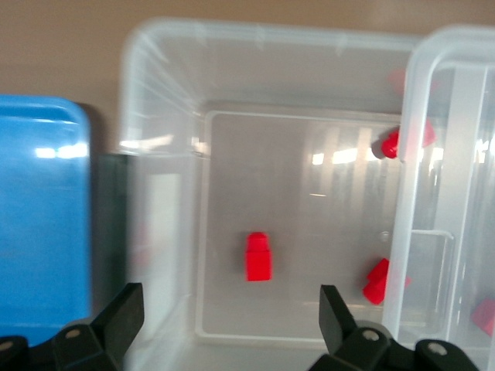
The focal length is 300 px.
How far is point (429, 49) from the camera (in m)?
0.202
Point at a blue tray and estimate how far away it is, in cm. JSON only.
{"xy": [45, 273], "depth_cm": 40.9}
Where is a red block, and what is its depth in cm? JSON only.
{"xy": [258, 254], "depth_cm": 36.9}
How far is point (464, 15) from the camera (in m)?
0.381
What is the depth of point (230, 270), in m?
0.411
